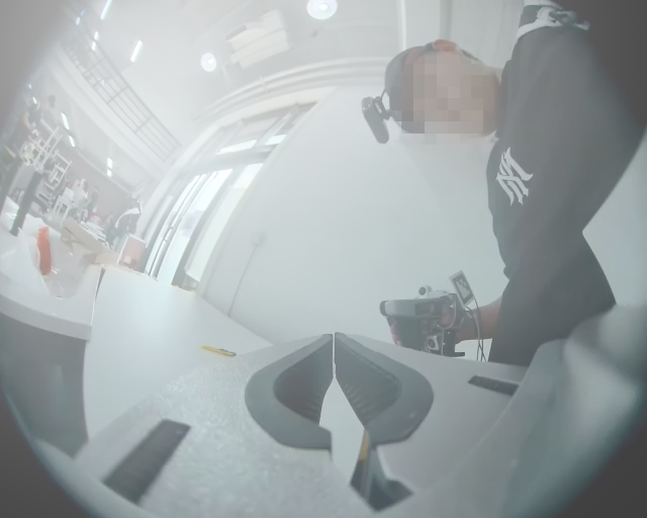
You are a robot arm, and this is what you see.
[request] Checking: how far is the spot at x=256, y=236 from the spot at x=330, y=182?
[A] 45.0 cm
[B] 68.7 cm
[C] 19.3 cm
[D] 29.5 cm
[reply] B
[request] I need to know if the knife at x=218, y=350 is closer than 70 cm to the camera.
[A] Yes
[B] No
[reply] A
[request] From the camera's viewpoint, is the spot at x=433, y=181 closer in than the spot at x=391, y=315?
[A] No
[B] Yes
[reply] A
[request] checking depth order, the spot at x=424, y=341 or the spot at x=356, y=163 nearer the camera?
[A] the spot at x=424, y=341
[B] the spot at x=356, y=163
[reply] A
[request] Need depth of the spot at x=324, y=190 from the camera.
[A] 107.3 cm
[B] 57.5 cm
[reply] A
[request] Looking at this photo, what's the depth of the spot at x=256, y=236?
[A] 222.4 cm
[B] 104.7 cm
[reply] B
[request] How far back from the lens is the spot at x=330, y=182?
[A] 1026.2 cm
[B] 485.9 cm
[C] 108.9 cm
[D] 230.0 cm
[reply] C
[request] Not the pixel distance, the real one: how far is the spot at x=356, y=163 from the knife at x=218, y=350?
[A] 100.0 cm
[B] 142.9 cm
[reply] B
